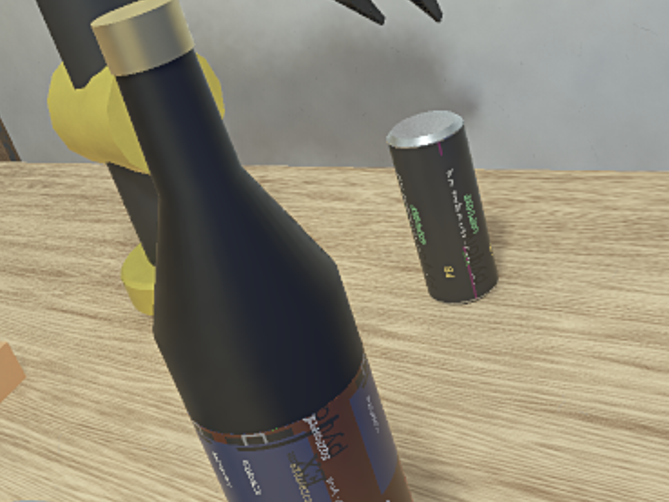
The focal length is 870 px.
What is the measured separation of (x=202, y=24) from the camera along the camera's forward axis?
4.314 feet

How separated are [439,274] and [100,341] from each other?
1.005ft

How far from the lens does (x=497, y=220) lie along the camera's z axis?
0.731 meters

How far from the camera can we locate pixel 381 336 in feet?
2.059

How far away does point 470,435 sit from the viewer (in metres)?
0.511

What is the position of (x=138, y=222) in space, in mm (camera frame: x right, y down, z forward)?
(-167, -25, 734)

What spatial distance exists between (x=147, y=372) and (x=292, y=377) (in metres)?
0.388

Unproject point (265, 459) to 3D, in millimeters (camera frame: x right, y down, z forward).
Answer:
(-26, 78, 325)

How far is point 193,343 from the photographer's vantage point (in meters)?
0.307

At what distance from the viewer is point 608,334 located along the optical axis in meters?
0.558

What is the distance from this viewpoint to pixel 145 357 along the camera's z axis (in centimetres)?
69.4

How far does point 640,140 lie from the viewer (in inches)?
39.81
